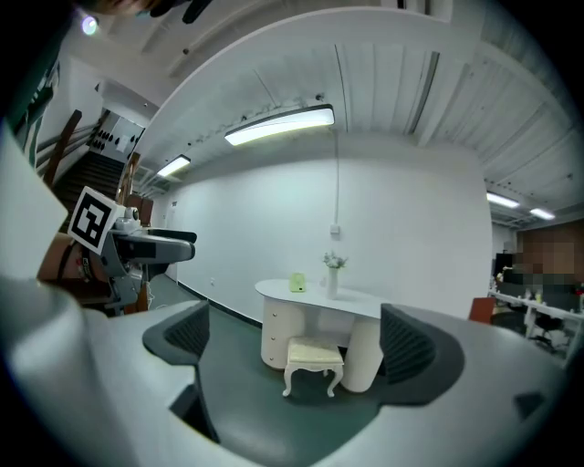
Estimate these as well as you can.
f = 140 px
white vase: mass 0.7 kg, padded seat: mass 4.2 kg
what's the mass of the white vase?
the white vase has a mass of 0.7 kg.
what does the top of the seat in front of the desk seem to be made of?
padded fabric or soft leather
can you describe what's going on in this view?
it's a wide fisheye view of an indoor space with white walls, a dark green floor and long ceiling lights. a white curvy desk with a small padded seat stands against the wall, with a few small things on top. gripper jaws stick in from the bottom, and there's a stairway on the left and a work area on the right.
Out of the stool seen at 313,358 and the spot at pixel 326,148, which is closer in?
Closer: the stool seen at 313,358
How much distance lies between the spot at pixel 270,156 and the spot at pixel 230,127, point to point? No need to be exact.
Approximately 0.7 m.
